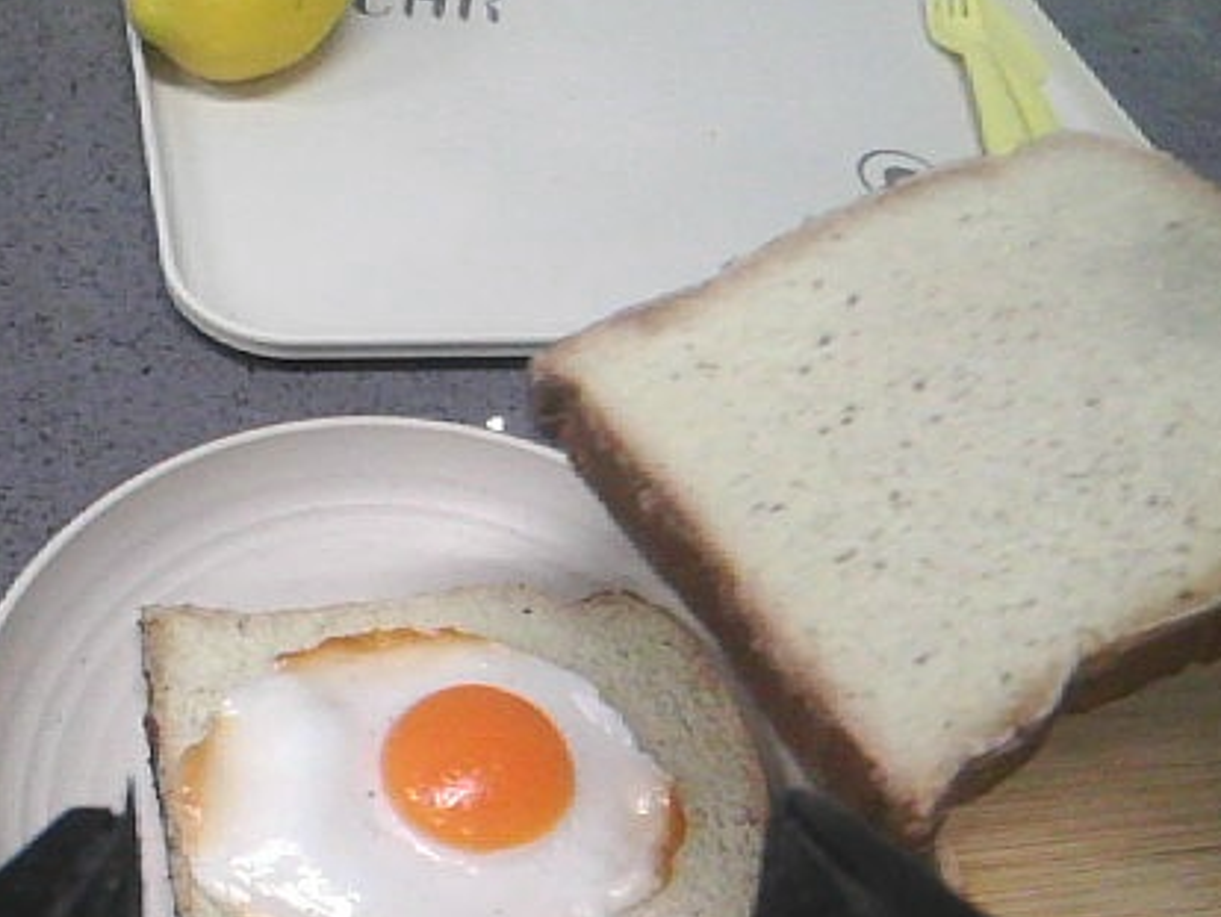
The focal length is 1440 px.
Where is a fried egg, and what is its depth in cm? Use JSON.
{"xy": [423, 809], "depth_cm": 29.9}
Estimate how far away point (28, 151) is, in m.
0.448
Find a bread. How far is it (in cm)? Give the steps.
Location: (965, 458)
Edge pixels: (837, 214), (1141, 681)
Size in the image = sqrt((1141 - 837)**2 + (681 - 214)**2) = 557 px
Actual size ~ 10.1 cm
Depth = focal length * actual size / size in the image = 1440 * 10.1 / 557 = 26.1 cm
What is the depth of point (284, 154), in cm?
46.8
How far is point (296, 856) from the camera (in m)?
0.288
